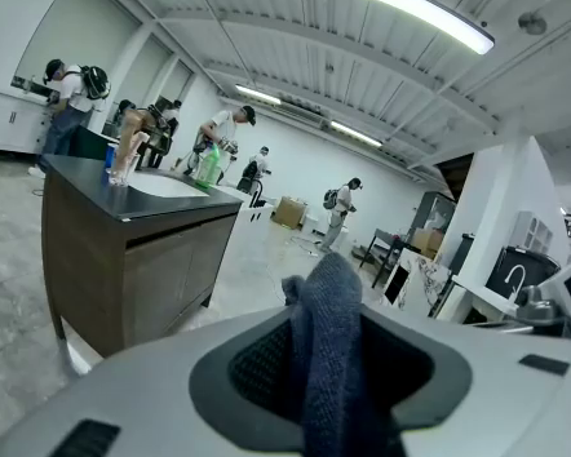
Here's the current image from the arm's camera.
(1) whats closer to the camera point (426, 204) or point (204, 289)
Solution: point (204, 289)
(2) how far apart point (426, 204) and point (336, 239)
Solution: Roughly 200 cm.
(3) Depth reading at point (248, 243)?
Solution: The depth is 241 cm.
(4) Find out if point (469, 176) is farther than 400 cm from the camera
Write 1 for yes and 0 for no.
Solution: 0
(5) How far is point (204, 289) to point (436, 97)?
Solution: Estimated: 307 cm.
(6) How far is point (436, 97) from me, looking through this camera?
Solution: It's roughly 164 cm from the lens.
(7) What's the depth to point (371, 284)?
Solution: That's 294 cm.
